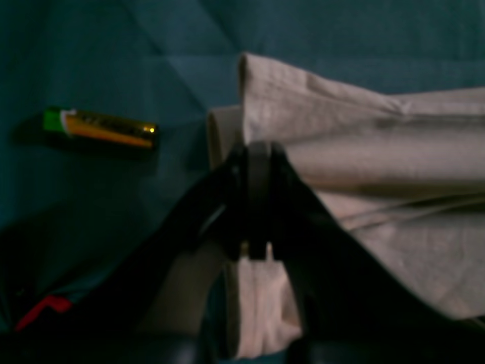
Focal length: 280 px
For the AA battery, the width is 13 millimetres.
